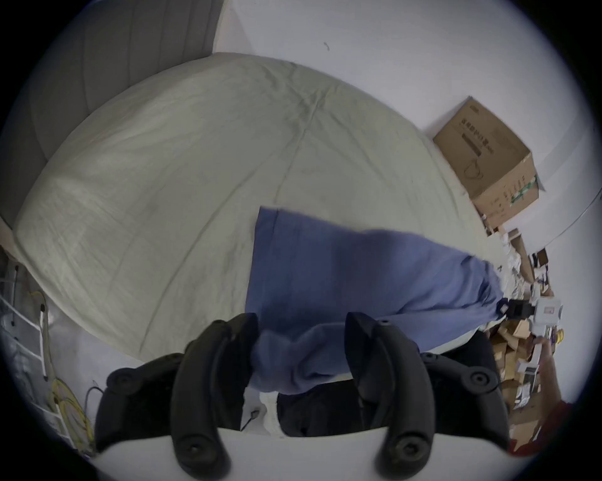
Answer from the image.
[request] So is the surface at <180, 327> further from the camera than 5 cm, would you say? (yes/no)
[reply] Yes.
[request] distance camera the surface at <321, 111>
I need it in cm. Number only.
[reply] 32.9
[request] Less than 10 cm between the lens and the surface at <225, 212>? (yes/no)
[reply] No.
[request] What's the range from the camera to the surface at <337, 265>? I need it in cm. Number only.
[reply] 16.3
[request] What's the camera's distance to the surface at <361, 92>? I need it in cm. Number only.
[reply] 68.3
